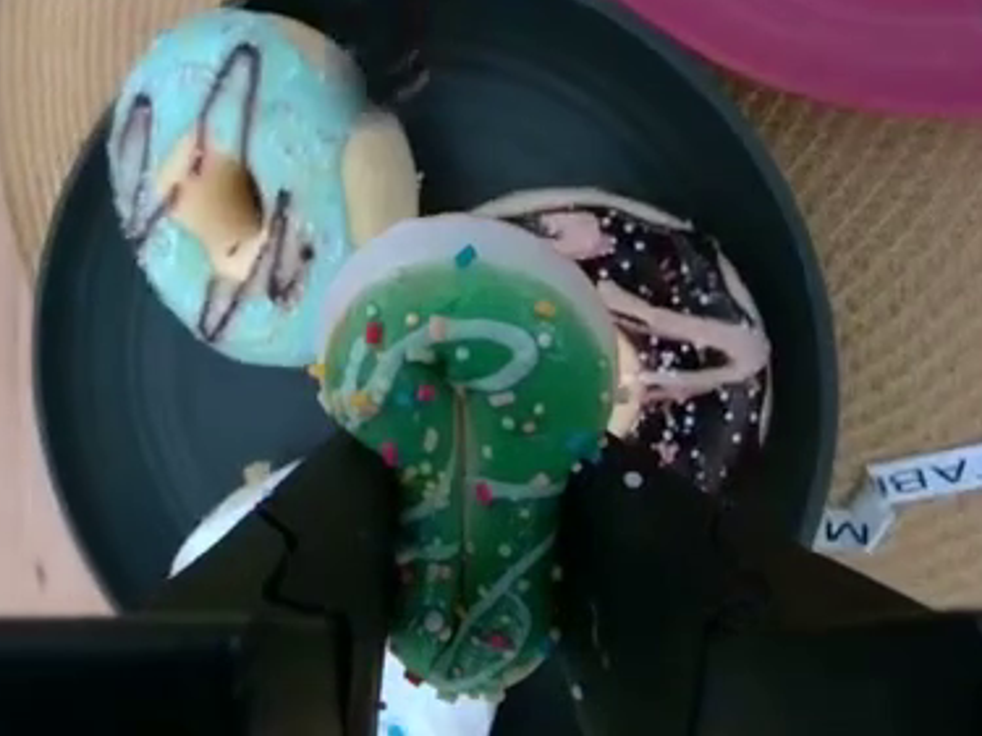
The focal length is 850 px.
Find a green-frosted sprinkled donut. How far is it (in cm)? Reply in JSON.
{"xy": [459, 415], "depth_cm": 8.2}
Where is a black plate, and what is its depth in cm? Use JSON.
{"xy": [82, 326], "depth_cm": 23.4}
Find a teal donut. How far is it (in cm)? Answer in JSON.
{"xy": [239, 192], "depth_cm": 19.6}
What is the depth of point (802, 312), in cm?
16.5
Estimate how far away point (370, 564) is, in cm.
7.8
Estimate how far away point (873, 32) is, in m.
0.168
